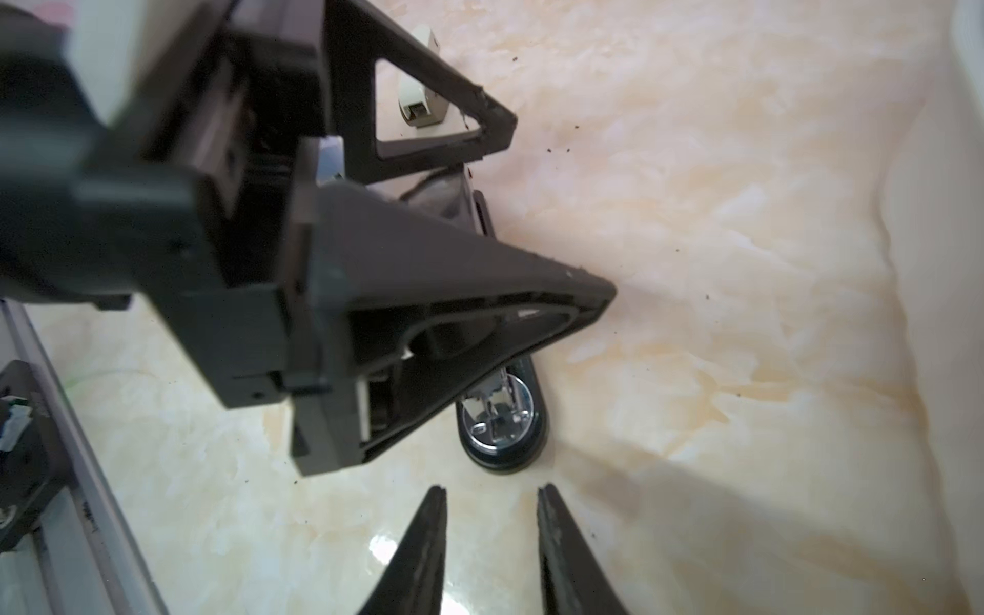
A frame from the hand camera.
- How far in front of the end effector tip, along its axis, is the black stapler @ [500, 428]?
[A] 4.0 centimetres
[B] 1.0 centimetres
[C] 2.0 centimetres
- [A]
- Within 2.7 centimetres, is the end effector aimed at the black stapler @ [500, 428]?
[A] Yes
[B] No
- [A]
